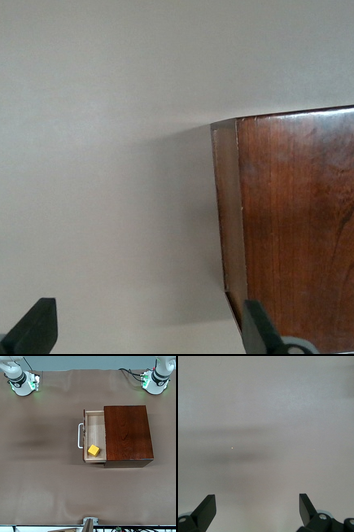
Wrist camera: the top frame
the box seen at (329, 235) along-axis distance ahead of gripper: 25 cm
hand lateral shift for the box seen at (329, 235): Right by 22 cm
